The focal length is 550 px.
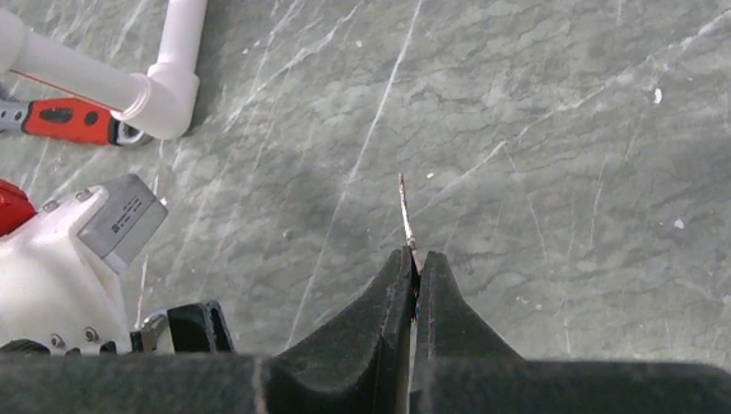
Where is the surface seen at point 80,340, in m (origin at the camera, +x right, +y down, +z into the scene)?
(-0.114, 0.054, 0.241)

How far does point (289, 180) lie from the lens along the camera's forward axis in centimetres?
36.3

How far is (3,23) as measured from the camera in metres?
0.295

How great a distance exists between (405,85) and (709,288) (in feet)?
0.664

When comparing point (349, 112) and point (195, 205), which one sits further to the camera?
point (195, 205)

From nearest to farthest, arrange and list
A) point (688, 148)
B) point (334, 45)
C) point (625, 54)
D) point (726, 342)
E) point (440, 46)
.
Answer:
point (726, 342) → point (688, 148) → point (625, 54) → point (440, 46) → point (334, 45)

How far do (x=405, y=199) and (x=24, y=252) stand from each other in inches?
7.05

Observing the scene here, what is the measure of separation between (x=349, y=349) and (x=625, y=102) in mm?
247

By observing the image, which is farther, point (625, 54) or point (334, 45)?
point (334, 45)

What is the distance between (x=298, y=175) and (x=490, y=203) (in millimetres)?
129

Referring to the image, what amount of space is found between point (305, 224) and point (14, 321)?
0.502ft

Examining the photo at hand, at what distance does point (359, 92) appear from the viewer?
0.354 m

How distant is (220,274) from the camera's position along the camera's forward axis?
371 millimetres

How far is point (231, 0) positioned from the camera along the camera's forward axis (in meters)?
0.429

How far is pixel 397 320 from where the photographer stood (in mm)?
96

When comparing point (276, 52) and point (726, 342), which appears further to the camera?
point (276, 52)

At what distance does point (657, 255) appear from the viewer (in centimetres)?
25.0

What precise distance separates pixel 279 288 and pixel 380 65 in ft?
0.499

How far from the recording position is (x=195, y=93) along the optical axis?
40.7 cm

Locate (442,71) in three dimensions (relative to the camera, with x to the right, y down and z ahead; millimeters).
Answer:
(47, -81, 329)

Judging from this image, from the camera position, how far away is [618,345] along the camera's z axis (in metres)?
0.250

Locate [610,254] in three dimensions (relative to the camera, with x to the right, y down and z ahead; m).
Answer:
(0.121, 0.023, 0.261)

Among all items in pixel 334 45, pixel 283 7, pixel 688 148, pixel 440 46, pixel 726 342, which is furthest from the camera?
pixel 283 7
